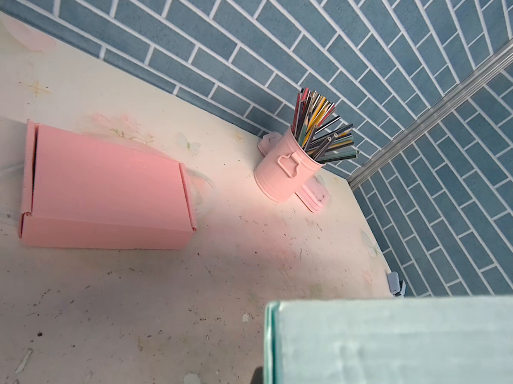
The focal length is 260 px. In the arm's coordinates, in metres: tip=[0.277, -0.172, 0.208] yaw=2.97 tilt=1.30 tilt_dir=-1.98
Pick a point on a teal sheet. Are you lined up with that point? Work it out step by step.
Teal sheet: at (455, 367)
Where the gripper would land, going straight down: (271, 378)
Gap right in the picture ≈ 0.006 m
Gap up in the picture ≈ -0.009 m, ignoring height (the point only appears above the landing spot because of the viewpoint)
Picture right, in the arm's axes = (cos(yaw), sin(yaw)) = (cos(2.97), sin(2.97)) = (-0.985, 0.171)
Picture up, in the arm's axes = (-sin(yaw), cos(yaw)) = (-0.171, -0.985)
Move = gap right * picture right + gap up * picture up = 0.006 * (-0.985, 0.171) + (-0.009) * (-0.171, -0.985) = (-0.004, 0.010) m
New position = tip + move = (0.277, -0.172) + (-0.004, 0.010) = (0.273, -0.162) m
Distance to move = sqrt((-0.004)^2 + 0.010^2) = 0.011 m
Lined up (within 0.02 m)? 0.011 < 0.02, so yes
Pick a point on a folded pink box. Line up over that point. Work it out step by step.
Folded pink box: at (105, 198)
Where the gripper would land, going straight down: (271, 378)
Gap right in the picture ≈ -0.081 m
Gap up in the picture ≈ 0.171 m
Picture right, in the arm's axes = (cos(yaw), sin(yaw)) = (cos(2.97), sin(2.97)) = (-0.985, 0.171)
Picture up, in the arm's axes = (-sin(yaw), cos(yaw)) = (-0.171, -0.985)
Move = gap right * picture right + gap up * picture up = -0.081 * (-0.985, 0.171) + 0.171 * (-0.171, -0.985) = (0.051, -0.182) m
New position = tip + move = (0.277, -0.172) + (0.051, -0.182) = (0.328, -0.354) m
Distance to move = sqrt(0.051^2 + (-0.182)^2) = 0.189 m
Lined up to begin with (within 0.02 m)? 0.189 >= 0.02, so no
